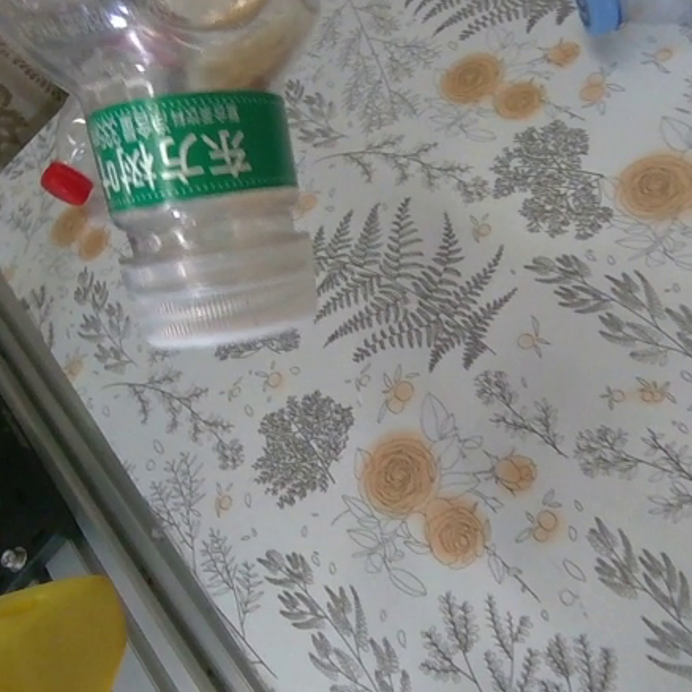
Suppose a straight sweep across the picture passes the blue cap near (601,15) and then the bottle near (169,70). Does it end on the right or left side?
left
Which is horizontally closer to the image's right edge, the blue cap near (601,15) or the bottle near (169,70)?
the blue cap
